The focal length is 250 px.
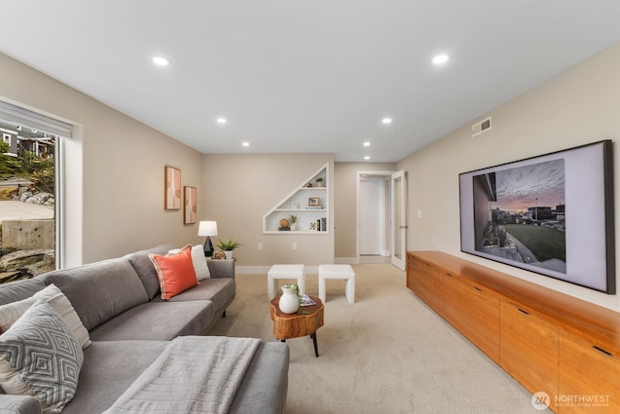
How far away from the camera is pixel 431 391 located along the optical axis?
1798 mm

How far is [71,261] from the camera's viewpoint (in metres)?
2.35

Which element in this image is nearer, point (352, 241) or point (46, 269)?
point (46, 269)

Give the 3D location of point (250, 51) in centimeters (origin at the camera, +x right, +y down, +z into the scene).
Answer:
(-41, -107, 173)

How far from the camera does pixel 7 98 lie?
1806 millimetres

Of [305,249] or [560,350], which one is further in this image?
[305,249]

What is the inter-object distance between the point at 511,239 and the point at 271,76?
8.74 feet

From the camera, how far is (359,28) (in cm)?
151

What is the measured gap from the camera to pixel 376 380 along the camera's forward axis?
1.90 m

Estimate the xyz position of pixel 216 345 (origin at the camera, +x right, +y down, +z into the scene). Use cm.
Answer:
(-54, 80, 146)

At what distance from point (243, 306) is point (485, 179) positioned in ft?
10.7

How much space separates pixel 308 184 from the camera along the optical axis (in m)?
5.03

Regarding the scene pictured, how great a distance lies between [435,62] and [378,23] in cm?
65

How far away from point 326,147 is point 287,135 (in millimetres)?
948

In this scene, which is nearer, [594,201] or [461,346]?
[594,201]

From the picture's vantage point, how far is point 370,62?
186 cm

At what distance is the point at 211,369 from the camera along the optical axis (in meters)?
1.25

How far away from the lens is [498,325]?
2.00 m

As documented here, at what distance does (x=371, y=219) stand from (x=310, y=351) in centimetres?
480

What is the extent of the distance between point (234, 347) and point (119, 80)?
2.32 m

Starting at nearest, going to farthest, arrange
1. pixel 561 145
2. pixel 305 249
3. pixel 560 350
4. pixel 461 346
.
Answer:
pixel 560 350, pixel 561 145, pixel 461 346, pixel 305 249

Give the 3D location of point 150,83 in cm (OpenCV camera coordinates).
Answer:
(-139, -107, 217)

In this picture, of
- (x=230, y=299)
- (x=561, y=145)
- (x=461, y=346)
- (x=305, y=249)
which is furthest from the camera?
(x=305, y=249)
